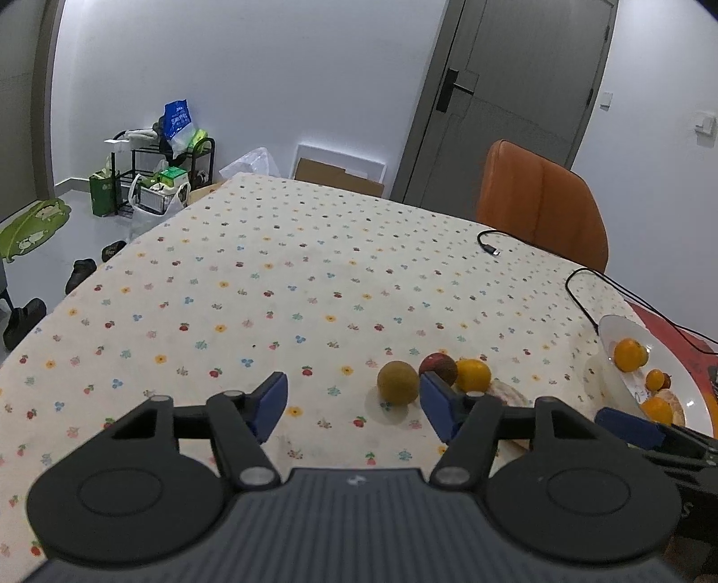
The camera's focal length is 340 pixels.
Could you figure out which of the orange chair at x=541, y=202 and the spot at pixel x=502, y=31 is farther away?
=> the spot at pixel x=502, y=31
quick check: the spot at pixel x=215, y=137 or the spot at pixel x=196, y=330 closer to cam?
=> the spot at pixel x=196, y=330
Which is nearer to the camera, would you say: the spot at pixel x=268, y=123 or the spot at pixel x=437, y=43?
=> the spot at pixel x=437, y=43
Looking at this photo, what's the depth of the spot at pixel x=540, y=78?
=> 121.8 cm
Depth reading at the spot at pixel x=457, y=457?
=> 6.6 cm
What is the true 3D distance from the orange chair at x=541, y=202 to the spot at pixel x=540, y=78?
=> 116.8 cm
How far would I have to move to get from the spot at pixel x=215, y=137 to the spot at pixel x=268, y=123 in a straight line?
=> 32.0 cm
